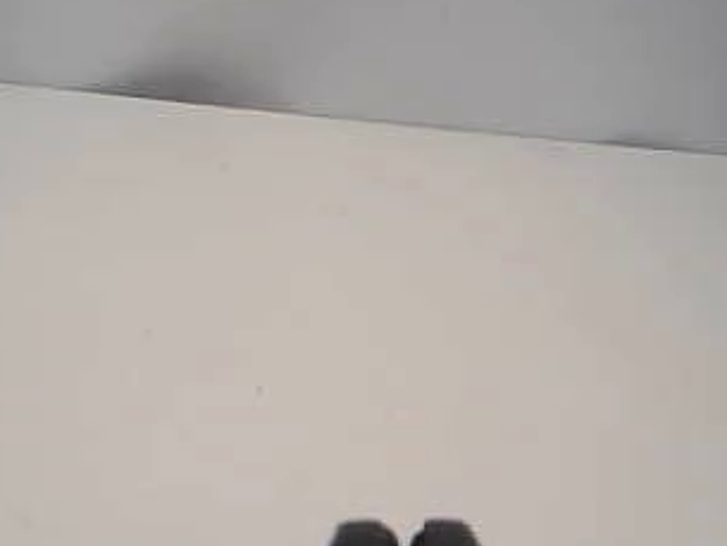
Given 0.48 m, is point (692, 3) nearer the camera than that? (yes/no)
no
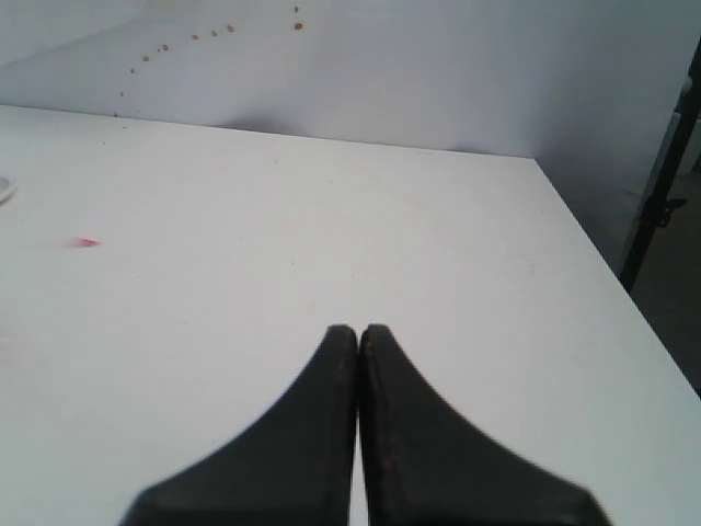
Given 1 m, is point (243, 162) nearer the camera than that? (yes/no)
yes
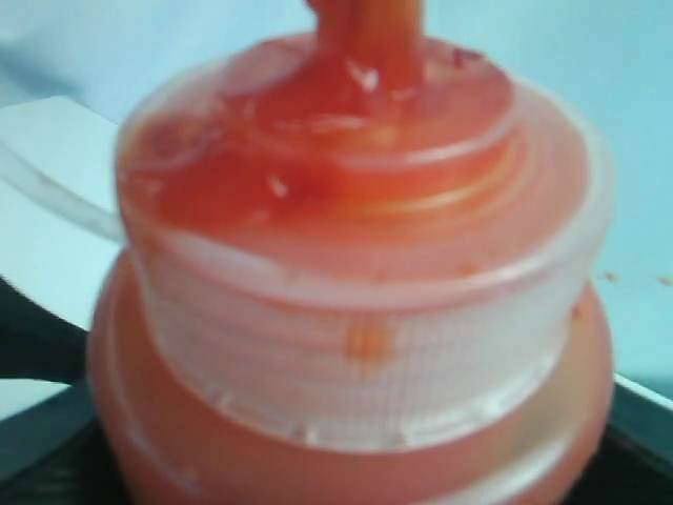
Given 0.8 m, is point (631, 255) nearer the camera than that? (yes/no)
yes
